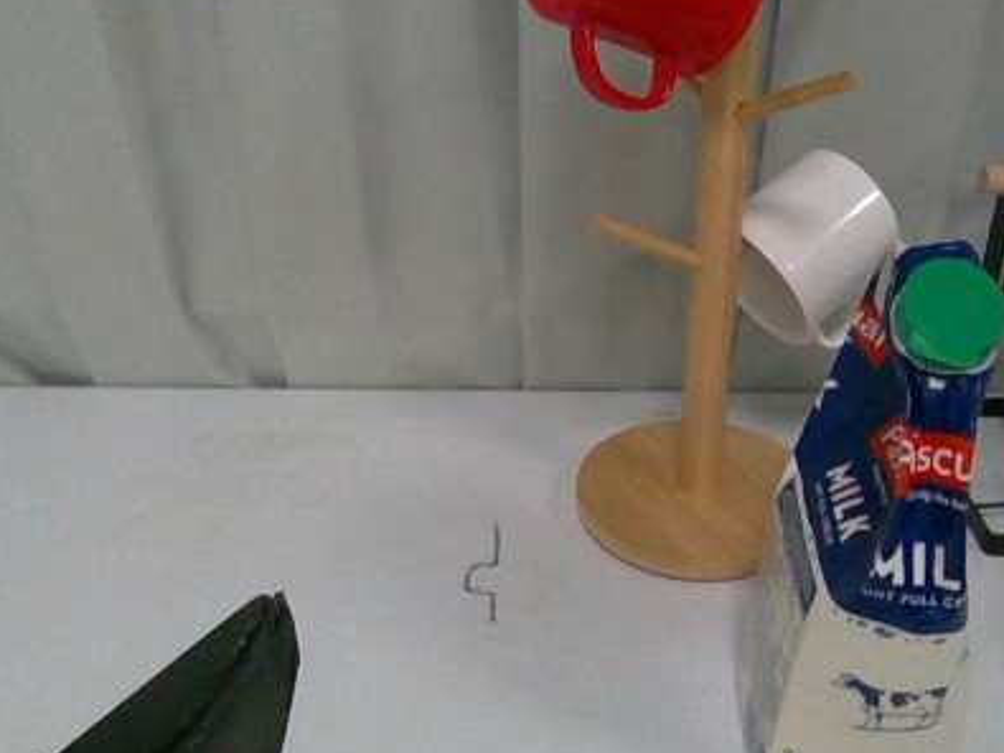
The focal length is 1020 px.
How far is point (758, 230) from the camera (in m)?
0.458
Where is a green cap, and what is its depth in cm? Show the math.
Pixel: (951, 306)
Endpoints: (910, 276), (989, 355)
Size in the image = √((989 − 910)² + (355 − 276)²) = 112 px
Real size ≈ 3.1 cm
Depth = focal length × real size / size in the image = 1020 × 3.1 / 112 = 28.2 cm
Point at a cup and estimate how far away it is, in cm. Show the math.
Pixel: (822, 225)
Endpoints: (764, 327), (856, 163)
Size in the image = √((856 − 764)² + (327 − 163)²) = 188 px
Real size ≈ 9.2 cm
Depth = focal length × real size / size in the image = 1020 × 9.2 / 188 = 49.9 cm
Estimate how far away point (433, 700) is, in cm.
42.4
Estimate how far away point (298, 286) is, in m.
0.568
